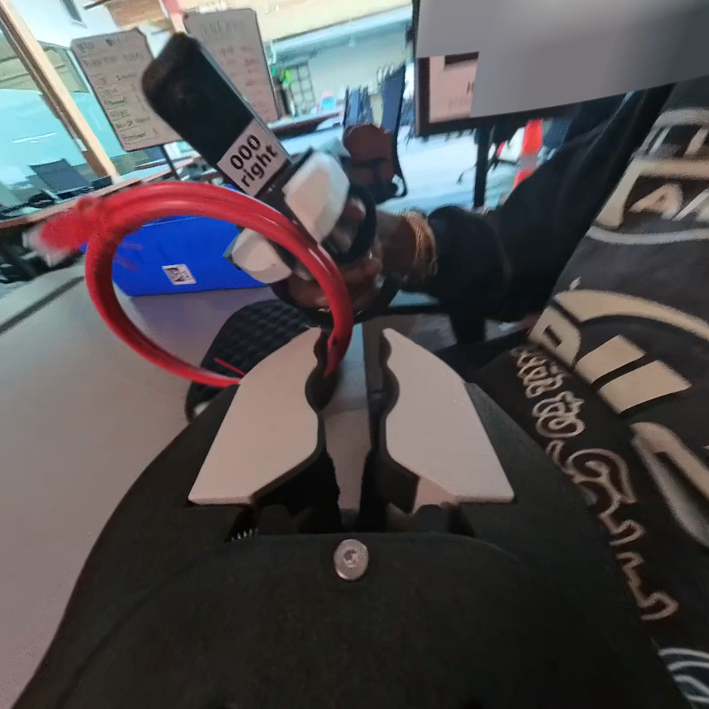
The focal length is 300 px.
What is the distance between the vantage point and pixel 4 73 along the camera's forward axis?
3.802 m

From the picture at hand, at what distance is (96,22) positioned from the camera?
463.4 cm

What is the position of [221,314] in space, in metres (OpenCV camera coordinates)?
(-0.170, -0.051, 0.380)

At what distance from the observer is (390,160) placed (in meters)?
1.818

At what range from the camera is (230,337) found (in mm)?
291

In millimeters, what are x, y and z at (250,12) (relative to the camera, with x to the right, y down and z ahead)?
(-365, -1206, 1049)

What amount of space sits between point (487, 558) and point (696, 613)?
149mm

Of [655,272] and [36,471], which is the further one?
[36,471]

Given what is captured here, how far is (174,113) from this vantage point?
17.1 cm

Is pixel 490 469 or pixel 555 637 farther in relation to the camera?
pixel 490 469

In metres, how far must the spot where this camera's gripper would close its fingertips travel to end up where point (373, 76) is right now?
6.258

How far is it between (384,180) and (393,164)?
0.100m

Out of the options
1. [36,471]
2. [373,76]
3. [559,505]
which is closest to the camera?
[559,505]

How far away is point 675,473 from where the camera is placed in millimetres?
132

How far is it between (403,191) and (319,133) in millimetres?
959

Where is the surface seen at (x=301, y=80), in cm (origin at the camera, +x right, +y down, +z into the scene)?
(-86.8, -448.6, 487.3)

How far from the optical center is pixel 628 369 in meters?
0.152

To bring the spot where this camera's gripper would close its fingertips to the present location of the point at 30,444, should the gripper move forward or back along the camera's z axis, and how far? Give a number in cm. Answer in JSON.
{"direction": "forward", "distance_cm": 11.1}

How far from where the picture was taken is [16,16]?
2896 mm

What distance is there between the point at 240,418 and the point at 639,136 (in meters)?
0.299

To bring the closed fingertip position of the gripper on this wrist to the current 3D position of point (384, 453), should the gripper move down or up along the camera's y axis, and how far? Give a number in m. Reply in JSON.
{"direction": "down", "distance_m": 0.034}

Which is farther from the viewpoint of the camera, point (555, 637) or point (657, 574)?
point (657, 574)

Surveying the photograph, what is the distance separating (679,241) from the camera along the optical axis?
5.91 inches

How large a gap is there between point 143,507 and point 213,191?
92mm

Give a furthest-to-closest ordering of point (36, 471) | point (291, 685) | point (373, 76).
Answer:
point (373, 76), point (36, 471), point (291, 685)

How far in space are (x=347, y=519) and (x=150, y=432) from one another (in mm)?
181

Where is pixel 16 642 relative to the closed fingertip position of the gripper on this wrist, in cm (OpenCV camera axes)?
(-16.5, 15.0, 0.2)
